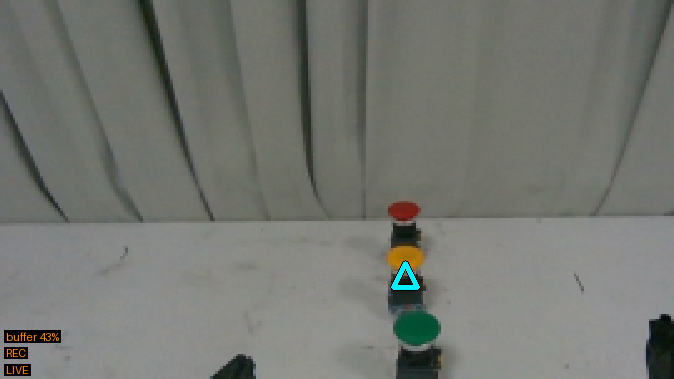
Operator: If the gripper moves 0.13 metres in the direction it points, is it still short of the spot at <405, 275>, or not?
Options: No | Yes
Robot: Yes
